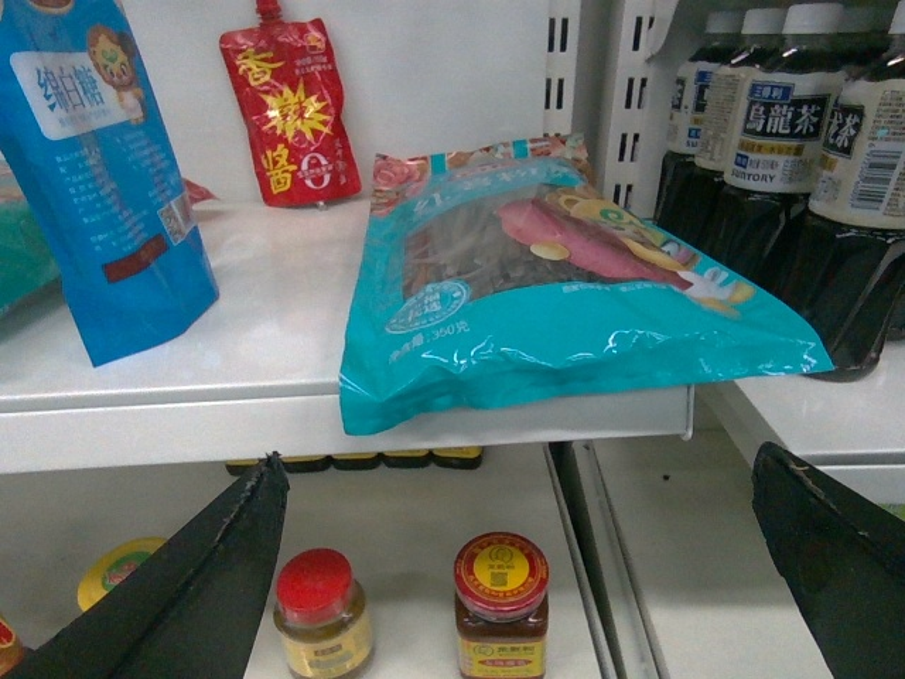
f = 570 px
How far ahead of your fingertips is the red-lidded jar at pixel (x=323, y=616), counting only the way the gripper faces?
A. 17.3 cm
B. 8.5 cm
A
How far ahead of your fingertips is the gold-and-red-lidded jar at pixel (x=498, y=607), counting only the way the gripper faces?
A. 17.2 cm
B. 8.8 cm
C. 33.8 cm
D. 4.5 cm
A
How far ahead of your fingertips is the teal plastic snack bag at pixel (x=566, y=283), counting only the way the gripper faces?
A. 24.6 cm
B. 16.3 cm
B
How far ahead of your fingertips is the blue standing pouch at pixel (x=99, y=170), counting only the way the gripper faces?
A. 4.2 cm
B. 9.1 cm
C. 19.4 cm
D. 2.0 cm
C
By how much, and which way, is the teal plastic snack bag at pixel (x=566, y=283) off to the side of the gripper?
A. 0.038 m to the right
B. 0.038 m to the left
A
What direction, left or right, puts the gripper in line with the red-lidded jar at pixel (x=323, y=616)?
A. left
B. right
A
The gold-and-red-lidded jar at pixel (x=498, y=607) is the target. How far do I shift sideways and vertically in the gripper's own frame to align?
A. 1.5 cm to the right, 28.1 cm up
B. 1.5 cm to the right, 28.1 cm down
B
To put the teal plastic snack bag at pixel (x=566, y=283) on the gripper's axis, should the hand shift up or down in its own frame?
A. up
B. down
B
